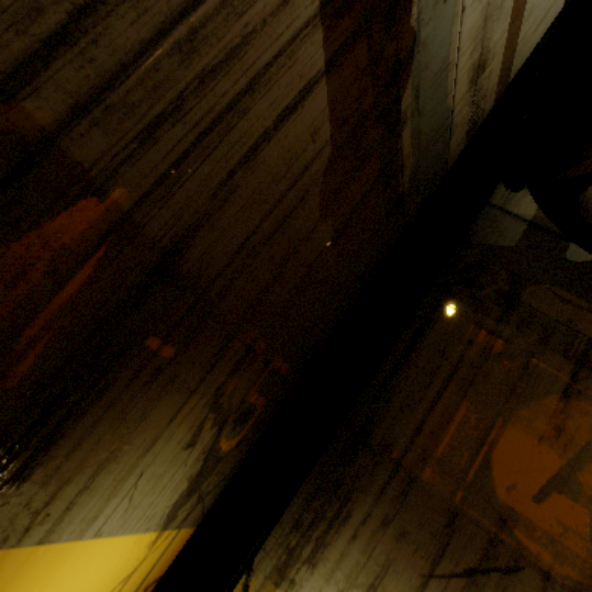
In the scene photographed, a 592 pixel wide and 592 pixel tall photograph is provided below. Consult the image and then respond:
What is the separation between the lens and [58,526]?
2.57 m

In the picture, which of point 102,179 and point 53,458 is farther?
point 53,458

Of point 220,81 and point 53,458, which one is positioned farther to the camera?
point 53,458

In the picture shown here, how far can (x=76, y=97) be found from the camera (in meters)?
1.41

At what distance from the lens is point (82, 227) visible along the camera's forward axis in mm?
1684

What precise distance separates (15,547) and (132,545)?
115 cm

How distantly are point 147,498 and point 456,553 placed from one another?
2414mm

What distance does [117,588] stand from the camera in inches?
140

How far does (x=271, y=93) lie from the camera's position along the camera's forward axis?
2.07 m

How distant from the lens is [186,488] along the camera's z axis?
3.65 m

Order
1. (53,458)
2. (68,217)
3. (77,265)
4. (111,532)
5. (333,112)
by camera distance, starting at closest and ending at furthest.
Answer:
(68,217)
(77,265)
(53,458)
(333,112)
(111,532)

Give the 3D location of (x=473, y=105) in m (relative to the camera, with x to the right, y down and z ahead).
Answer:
(1.75, -1.90, 4.52)

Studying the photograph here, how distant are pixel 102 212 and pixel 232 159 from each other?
2.09ft

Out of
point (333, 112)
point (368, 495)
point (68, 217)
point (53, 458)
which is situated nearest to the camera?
point (68, 217)

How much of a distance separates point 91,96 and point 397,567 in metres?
4.00

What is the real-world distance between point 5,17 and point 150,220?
0.86 meters

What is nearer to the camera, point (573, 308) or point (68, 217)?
point (68, 217)

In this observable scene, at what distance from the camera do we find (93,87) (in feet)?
4.68

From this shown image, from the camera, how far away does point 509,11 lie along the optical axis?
3.99m

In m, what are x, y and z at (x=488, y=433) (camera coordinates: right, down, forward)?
(1.65, 1.15, 4.19)

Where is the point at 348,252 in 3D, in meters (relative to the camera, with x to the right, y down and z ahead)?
(0.43, -0.37, 3.84)

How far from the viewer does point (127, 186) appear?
5.70 feet

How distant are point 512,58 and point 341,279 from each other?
3.17 meters
